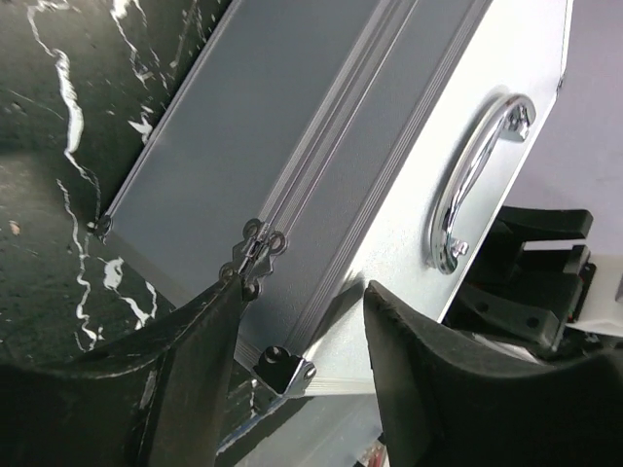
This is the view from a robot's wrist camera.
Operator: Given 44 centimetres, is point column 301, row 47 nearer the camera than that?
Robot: Yep.
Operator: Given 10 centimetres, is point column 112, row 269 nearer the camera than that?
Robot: Nope.
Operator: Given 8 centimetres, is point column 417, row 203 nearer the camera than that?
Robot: Nope.
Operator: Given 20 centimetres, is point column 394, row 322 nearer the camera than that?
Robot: Yep.
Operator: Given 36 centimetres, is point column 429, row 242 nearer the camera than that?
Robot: Yep.
